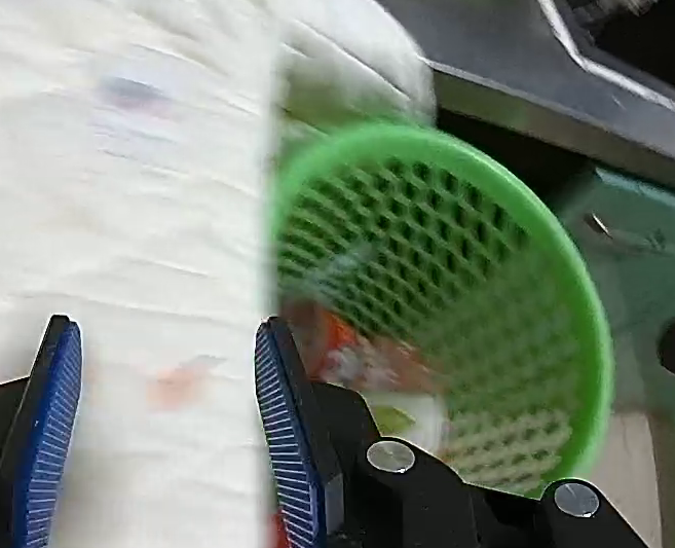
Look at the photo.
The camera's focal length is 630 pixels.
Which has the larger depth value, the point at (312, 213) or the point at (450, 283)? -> Of the two, the point at (312, 213) and the point at (450, 283), the farther is the point at (450, 283).
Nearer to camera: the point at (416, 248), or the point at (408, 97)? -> Of the point at (416, 248) and the point at (408, 97), the lower depth value goes to the point at (408, 97).
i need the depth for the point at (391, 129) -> The camera's distance to the point at (391, 129) comes out to 407 millimetres.
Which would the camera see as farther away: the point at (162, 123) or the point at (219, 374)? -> Of the point at (162, 123) and the point at (219, 374), the one sitting further away is the point at (162, 123).
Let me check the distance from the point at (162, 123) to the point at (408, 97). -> The point at (162, 123) and the point at (408, 97) are 187 millimetres apart.
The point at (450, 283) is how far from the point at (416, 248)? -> A string stretched from the point at (416, 248) to the point at (450, 283) would measure 43 millimetres.
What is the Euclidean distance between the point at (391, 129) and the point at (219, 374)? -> Measured point to point, the point at (391, 129) and the point at (219, 374) are 246 millimetres apart.
